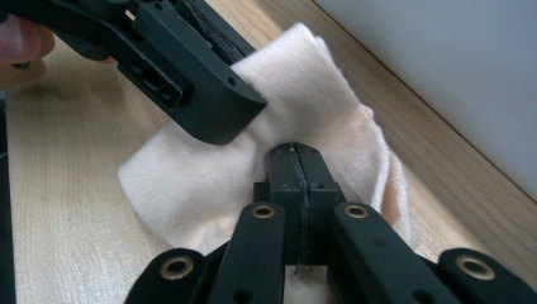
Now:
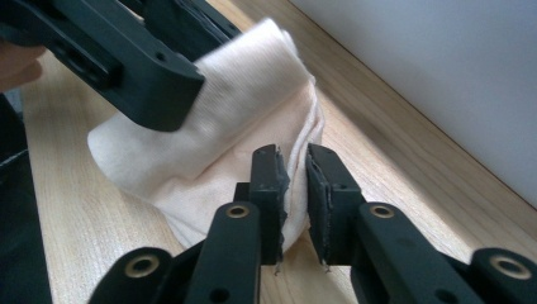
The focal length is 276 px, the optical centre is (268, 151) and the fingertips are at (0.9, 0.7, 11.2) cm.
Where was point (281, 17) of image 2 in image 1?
[306, 18]
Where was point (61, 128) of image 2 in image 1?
[50, 127]
